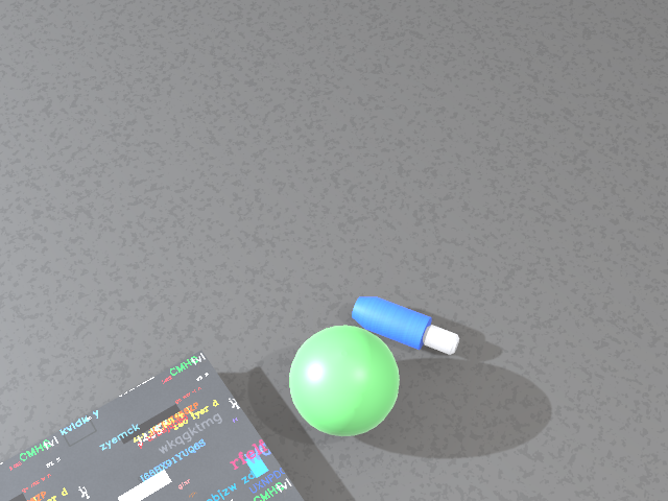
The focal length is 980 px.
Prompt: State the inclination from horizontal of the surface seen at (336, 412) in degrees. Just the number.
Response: 63

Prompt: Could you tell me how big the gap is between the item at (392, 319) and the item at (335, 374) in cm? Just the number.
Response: 1.4

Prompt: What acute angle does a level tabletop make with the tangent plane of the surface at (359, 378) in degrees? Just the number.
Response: 30

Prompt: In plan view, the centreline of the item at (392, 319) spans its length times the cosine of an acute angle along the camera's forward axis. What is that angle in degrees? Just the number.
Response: 65

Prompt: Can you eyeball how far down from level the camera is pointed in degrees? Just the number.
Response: 55

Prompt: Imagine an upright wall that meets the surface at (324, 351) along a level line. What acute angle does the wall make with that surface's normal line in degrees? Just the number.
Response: 22

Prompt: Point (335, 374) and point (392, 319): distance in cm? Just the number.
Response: 5.4

